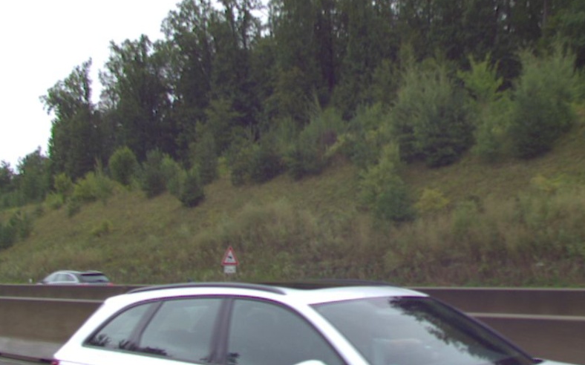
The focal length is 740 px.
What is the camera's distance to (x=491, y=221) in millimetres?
33750

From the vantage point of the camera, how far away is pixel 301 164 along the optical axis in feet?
180

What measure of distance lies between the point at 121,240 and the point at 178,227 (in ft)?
22.8

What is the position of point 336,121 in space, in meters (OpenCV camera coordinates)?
(4.61, -6.02, 76.87)

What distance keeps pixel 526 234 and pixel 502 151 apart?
12.3 metres

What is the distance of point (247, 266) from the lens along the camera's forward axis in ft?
145

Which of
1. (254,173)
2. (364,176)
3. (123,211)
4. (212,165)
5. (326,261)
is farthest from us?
(123,211)

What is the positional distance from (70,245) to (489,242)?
1815 inches

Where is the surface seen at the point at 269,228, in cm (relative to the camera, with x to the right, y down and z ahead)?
(-137, 279, 4524)

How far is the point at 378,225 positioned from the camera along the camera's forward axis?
38.8m

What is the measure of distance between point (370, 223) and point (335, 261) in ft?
9.17

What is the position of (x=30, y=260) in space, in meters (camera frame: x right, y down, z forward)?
(-23.55, 6.86, 67.35)

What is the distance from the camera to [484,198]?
38600 millimetres

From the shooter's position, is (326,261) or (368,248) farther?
(326,261)

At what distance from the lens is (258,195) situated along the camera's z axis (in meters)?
55.7

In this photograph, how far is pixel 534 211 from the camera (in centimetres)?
3281

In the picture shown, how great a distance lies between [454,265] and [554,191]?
6.36 metres

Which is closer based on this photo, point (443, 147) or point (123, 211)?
point (443, 147)

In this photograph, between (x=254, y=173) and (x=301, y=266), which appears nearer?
(x=301, y=266)

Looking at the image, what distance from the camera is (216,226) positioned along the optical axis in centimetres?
5314

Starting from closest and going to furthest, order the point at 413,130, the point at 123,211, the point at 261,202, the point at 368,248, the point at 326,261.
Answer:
the point at 368,248 → the point at 326,261 → the point at 413,130 → the point at 261,202 → the point at 123,211

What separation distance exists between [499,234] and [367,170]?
49.3 feet

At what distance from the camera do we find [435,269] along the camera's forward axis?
3390 centimetres
